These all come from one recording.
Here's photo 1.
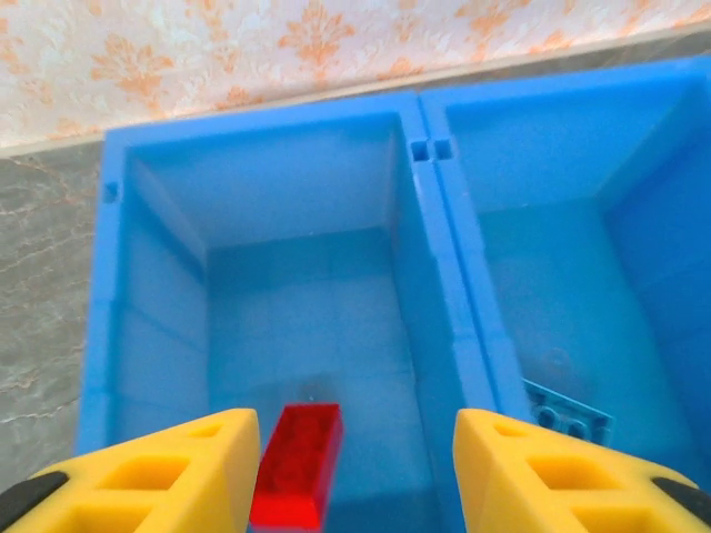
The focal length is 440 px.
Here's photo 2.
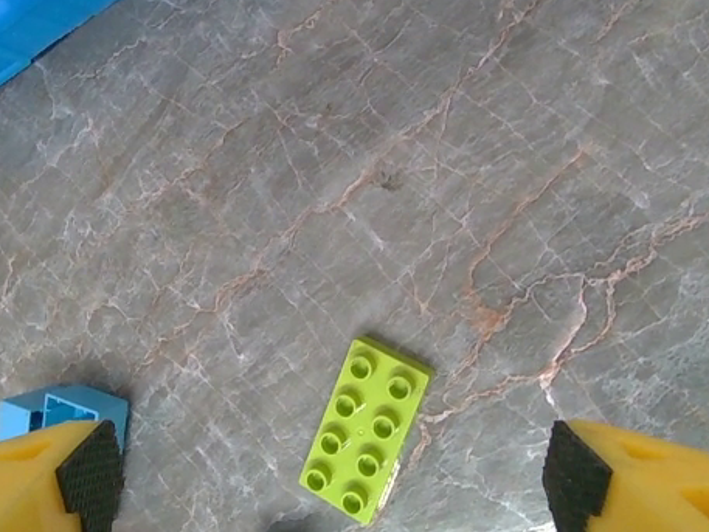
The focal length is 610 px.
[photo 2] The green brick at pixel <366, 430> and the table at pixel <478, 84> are 5.3 inches apart.
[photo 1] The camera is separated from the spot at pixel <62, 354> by 11.0 inches.
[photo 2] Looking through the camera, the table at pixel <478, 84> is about 8.6 inches away.
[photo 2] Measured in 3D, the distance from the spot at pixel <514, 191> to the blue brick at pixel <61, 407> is 8.4 inches.
